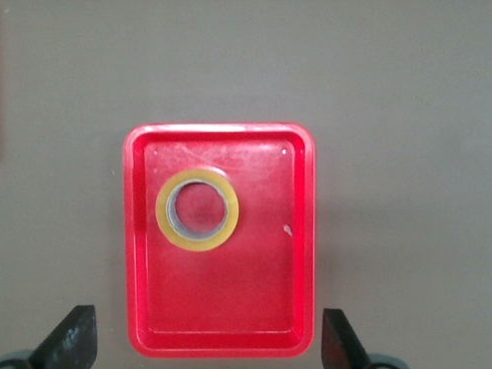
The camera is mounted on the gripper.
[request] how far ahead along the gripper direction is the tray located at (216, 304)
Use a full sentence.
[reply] The tray located at (216, 304) lies ahead of the gripper tips, along the gripper axis, by 39.1 centimetres.
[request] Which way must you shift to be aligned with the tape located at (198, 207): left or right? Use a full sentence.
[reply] To reach the tape located at (198, 207), the hand has to go left.
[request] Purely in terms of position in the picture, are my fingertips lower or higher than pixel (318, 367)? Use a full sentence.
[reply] The fingertips are higher in the picture.
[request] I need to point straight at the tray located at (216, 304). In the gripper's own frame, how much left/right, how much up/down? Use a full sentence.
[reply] The sideways and vertical offset from the gripper's axis to the tray located at (216, 304) is 1.8 centimetres left and 17.6 centimetres down.
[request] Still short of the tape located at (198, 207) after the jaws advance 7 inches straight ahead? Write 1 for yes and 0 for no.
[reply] 1
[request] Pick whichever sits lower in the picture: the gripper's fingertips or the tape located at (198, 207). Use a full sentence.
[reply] In the picture, the gripper's fingertips appear lower than the tape located at (198, 207).
